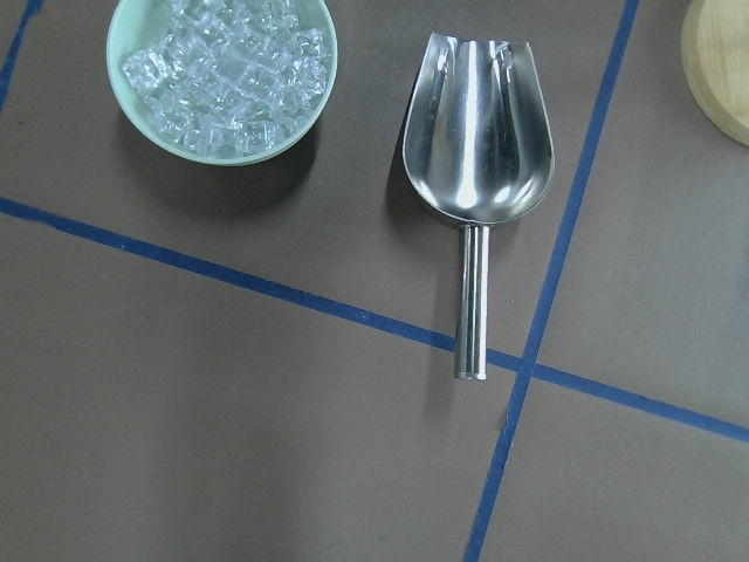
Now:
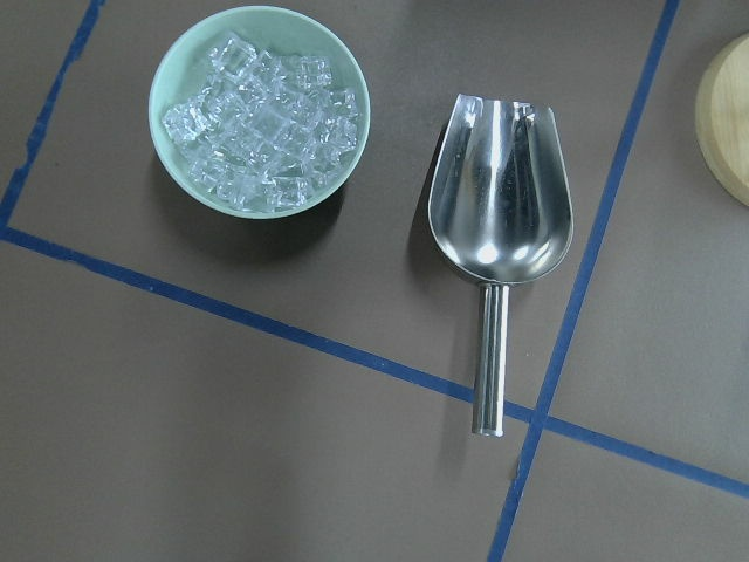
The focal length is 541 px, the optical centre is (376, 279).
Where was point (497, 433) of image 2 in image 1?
[480, 377]
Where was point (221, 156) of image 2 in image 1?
[187, 104]
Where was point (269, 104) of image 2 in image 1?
[234, 48]
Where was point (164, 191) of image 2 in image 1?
[132, 146]
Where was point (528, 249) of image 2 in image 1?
[509, 192]
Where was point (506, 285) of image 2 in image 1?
[485, 225]
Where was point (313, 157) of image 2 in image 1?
[282, 102]
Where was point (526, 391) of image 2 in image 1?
[512, 339]
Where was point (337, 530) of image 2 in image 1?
[323, 486]
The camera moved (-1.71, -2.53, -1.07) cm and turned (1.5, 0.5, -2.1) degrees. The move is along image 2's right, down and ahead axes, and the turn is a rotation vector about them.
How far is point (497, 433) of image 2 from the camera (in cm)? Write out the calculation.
In image 1: (480, 377)
Lens distortion: small
Corrected for the turn = (480, 377) rotated by (-1.5, -0.5, 2.1) degrees = (472, 395)
Parallax in y = 395 - 433 = -38 px
Pixels from centre = 395 - 279 = 116 px
Depth = (focal length × move down - pixels from centre × move ahead) / parallax = (541 × (-2.53) - 116 × (-1.07)) / (-38) = (-1368.73 - (-124.12)) / (-38) = -1244.61 / (-38) = 32.8 cm
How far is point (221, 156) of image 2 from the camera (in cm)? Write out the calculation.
In image 1: (187, 104)
Lens distortion: small
Corrected for the turn = (187, 104) rotated by (-1.5, -0.5, 2.1) degrees = (190, 112)
Parallax in y = 112 - 156 = -44 px
Pixels from centre = 112 - 279 = -167 px
Depth = (focal length × move down - pixels from centre × move ahead) / parallax = (541 × (-2.53) - (-167) × (-1.07)) / (-44) = (-1368.73 - 178.69) / (-44) = -1547.42 / (-44) = 35.2 cm
